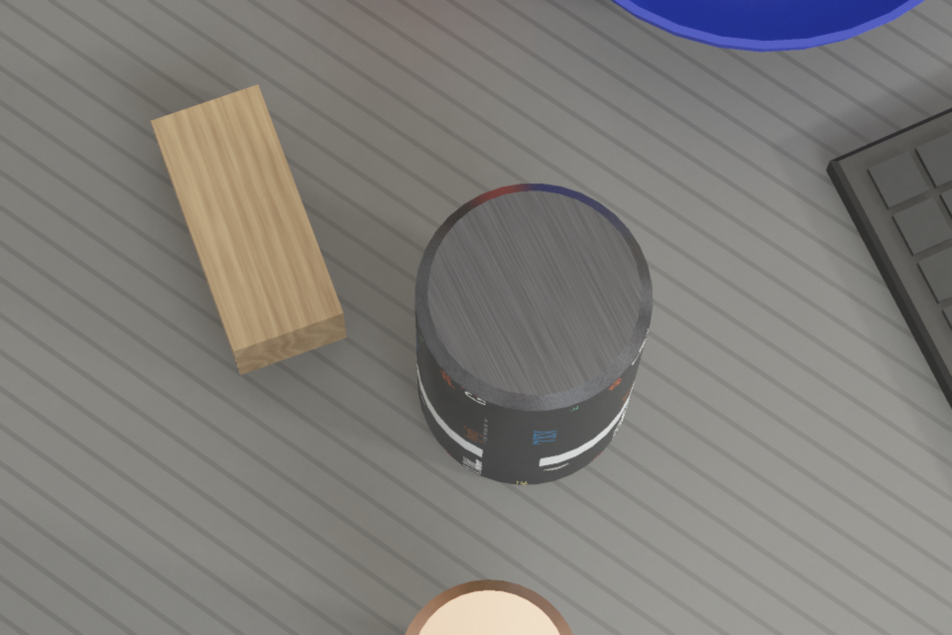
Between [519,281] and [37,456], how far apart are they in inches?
7.87

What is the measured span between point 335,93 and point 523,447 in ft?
0.56

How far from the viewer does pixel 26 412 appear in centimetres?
88.4

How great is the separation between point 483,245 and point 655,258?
5.15 inches

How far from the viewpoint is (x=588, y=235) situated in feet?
2.59

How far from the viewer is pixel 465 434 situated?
83.1 centimetres

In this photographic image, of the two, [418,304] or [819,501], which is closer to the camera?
[418,304]

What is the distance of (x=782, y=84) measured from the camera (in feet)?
3.03

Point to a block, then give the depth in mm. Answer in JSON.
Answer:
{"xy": [250, 229], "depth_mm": 873}

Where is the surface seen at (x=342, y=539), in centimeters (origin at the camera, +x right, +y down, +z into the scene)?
(-4.6, 7.6, 87.3)

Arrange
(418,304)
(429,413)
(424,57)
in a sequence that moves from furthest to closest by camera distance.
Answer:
1. (424,57)
2. (429,413)
3. (418,304)

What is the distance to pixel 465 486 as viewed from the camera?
2.883 feet

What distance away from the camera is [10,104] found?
3.008 ft

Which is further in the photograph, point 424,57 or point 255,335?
point 424,57

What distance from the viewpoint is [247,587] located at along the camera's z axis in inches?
34.16

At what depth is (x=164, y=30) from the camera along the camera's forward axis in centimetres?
92.6

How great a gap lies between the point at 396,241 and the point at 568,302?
0.444ft

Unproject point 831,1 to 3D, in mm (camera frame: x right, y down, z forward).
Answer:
(128, -114, 917)
